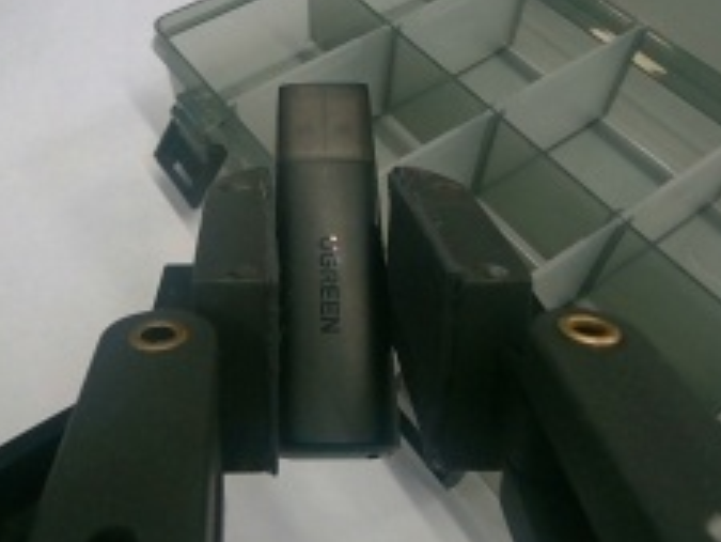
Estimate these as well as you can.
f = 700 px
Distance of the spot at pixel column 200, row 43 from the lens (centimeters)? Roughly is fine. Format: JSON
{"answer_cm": 24}
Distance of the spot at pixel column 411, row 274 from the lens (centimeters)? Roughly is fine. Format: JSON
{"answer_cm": 10}
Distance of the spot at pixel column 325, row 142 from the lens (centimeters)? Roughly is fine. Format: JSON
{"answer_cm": 13}
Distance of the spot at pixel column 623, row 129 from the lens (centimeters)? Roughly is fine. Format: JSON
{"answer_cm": 26}
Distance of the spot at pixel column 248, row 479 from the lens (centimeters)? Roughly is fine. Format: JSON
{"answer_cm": 19}
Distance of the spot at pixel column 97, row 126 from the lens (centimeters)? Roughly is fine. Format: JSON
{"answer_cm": 25}
